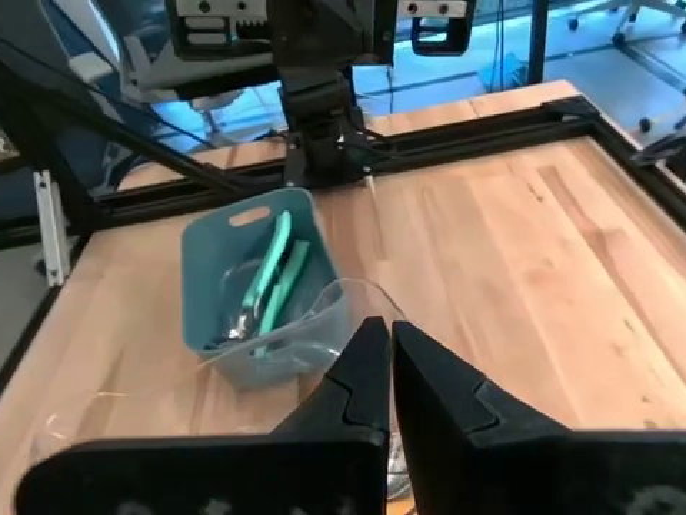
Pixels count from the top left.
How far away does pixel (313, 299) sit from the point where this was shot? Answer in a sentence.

The depth of pixel (313, 299) is 19.3 inches.

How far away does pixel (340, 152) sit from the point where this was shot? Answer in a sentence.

The depth of pixel (340, 152) is 25.2 inches.

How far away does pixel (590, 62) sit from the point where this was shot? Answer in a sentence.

The depth of pixel (590, 62) is 106.1 inches.

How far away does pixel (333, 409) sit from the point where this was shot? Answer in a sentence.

The depth of pixel (333, 409) is 2.5 inches.

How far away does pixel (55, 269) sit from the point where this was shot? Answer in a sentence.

The depth of pixel (55, 269) is 24.2 inches.

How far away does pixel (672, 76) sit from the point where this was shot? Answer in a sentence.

The depth of pixel (672, 76) is 94.1 inches.

